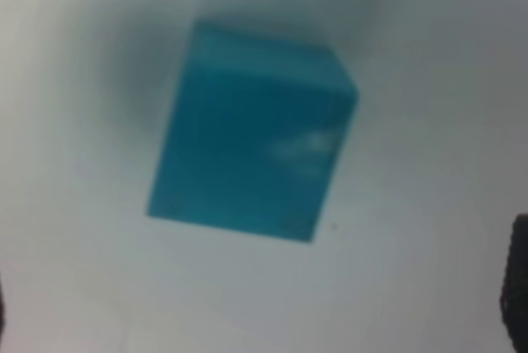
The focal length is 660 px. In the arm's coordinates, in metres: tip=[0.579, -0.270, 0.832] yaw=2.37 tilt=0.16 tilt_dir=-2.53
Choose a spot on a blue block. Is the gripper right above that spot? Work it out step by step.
Blue block: pixel (266, 105)
Spot straight below the gripper: (226, 192)
Gap right in the picture: about 0.009 m
Gap up in the picture: about 0.020 m
Picture right, in the arm's axes = (cos(yaw), sin(yaw)) = (cos(2.37), sin(2.37)) = (-0.717, 0.697)
Picture up, in the arm's axes = (-sin(yaw), cos(yaw)) = (-0.697, -0.717)
Move = gap right * picture right + gap up * picture up = 0.009 * (-0.717, 0.697) + 0.020 * (-0.697, -0.717) = (-0.020, -0.008) m
Target = tip + move = (0.579, -0.270) + (-0.020, -0.008) = (0.559, -0.278) m
Length of the move = sqrt((-0.020)^2 + (-0.008)^2) = 0.022 m
Lined up (within 0.02 m)? 0.022 >= 0.02, so no
